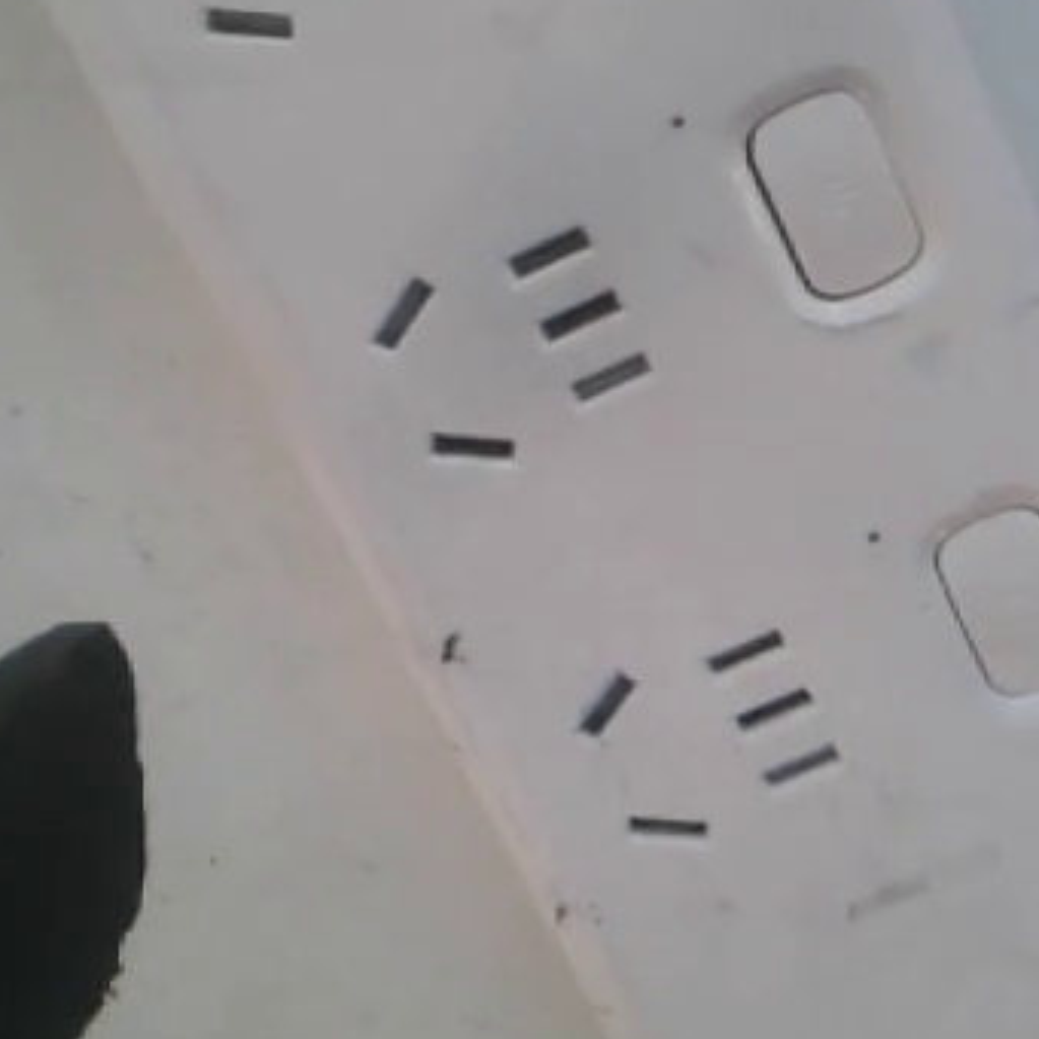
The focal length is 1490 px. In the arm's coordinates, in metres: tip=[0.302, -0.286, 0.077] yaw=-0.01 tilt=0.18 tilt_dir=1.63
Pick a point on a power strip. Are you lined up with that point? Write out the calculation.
Power strip: at (549, 123)
Going straight down, the gripper lands at: (713, 628)
Gap right in the picture ~ -0.014 m
Gap up in the picture ~ 0.047 m
Picture right, in the arm's axes = (cos(yaw), sin(yaw)) = (cos(-0.01), sin(-0.01)) = (1.000, -0.010)
Picture up, in the arm's axes = (-sin(yaw), cos(yaw)) = (0.010, 1.000)
Move = gap right * picture right + gap up * picture up = -0.014 * (1.000, -0.010) + 0.047 * (0.010, 1.000) = (-0.014, 0.047) m
New position = tip + move = (0.302, -0.286) + (-0.014, 0.047) = (0.288, -0.239) m
Length of the move = sqrt((-0.014)**2 + 0.047**2) = 0.049 m
Lined up (within 0.02 m)? 0.049 >= 0.02, so no
